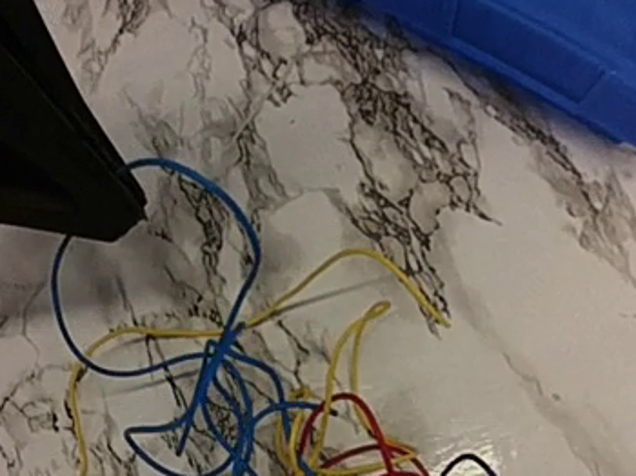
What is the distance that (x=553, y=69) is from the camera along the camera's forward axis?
0.25m

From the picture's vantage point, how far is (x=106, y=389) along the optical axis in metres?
0.22

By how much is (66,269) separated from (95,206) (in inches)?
3.67

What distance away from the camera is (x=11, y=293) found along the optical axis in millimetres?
232

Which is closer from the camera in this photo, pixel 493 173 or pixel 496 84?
pixel 493 173

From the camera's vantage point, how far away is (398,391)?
225 mm

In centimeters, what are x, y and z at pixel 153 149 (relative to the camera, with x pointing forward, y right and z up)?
(26.4, -7.1, 3.9)

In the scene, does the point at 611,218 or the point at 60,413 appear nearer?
the point at 60,413

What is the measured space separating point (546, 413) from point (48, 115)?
20.0cm

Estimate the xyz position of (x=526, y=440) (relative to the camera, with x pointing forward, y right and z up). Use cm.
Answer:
(22.0, 7.9, -7.5)

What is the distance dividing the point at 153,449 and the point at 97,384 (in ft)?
0.11

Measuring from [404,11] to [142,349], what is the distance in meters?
0.18

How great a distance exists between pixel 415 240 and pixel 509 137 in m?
0.07

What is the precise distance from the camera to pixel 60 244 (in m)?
0.24

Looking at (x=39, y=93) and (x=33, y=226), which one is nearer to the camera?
(x=39, y=93)

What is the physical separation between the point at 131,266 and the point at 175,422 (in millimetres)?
65

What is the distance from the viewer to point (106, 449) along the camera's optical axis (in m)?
0.21

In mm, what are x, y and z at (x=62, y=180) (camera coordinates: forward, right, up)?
(148, -64, 15)

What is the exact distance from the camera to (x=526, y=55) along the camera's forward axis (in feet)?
0.83

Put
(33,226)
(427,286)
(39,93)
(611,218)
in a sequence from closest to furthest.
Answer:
(39,93), (33,226), (427,286), (611,218)

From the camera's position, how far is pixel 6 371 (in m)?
0.22

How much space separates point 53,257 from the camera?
24.0cm

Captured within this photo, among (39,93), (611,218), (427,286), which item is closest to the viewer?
(39,93)
